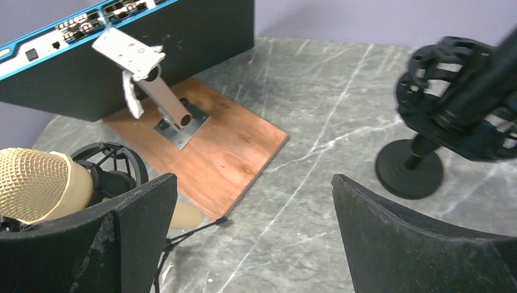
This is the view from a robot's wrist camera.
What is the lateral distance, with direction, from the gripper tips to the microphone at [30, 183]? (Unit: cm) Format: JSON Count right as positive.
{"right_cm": -13.8}
